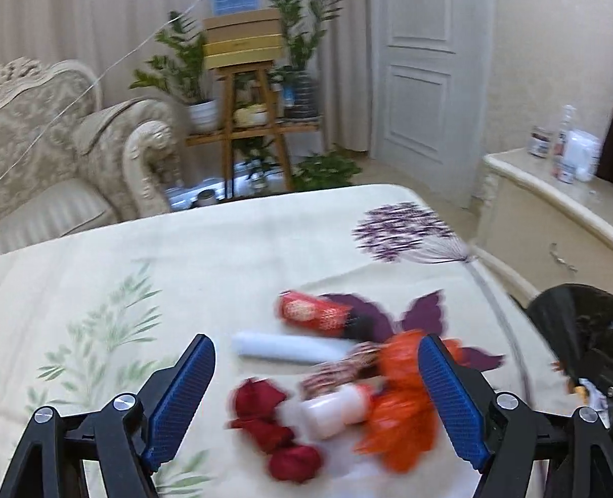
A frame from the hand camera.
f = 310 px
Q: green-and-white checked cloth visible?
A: nope
Q: Compare the depth of the surface at (540, 158) and the white tube. Which is farther?
A: the surface at (540, 158)
Q: Give a pixel on the floral tablecloth, and its distance along the optical axis in mm.
A: (89, 276), 293 millimetres
Q: The wooden plant stand nearer to the lens than the surface at (490, 418)?
A: nope
Q: The surface at (276, 428) is it farther from camera than the surface at (89, 313)?
A: nope
Q: Which one's nearer, the surface at (345, 138) or the surface at (455, 86)?
A: the surface at (455, 86)
Q: Is the distance from the camera to the orange plastic bag smaller than the distance from the camera to the surface at (352, 375)?
A: yep
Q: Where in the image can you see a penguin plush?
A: No penguin plush in view, so I can't say.
